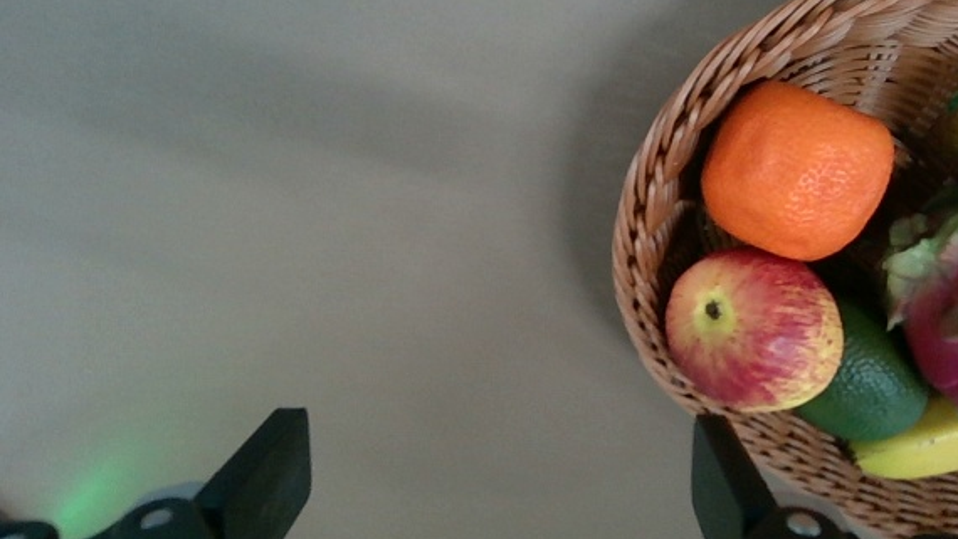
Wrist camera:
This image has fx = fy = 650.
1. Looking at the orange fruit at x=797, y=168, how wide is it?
about 6.8 cm
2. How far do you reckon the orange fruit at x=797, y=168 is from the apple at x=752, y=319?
about 6.1 cm
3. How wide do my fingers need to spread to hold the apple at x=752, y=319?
about 7.2 cm
